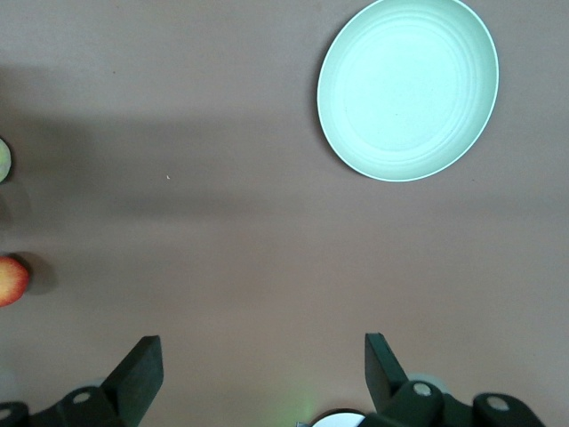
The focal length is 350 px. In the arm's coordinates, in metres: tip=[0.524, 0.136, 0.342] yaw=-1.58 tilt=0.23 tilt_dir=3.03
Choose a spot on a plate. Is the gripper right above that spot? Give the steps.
Plate: pixel (407, 82)
Spot straight below the gripper: (282, 174)
Error right in the picture ~ 0.163 m
Error up in the picture ~ 0.121 m
Picture right, in the arm's axes = (cos(yaw), sin(yaw)) = (cos(-1.58), sin(-1.58)) = (-0.009, -1.000)
Picture up, in the arm's axes = (-sin(yaw), cos(yaw)) = (1.000, -0.009)
Move = error right * picture right + error up * picture up = 0.163 * (-0.009, -1.000) + 0.121 * (1.000, -0.009) = (0.120, -0.164) m
Target = tip + move = (0.524, 0.136) + (0.120, -0.164) = (0.644, -0.028) m
Length of the move = sqrt(0.120**2 + (-0.164)**2) = 0.203 m
Lined up (within 0.02 m)? 0.203 >= 0.02, so no
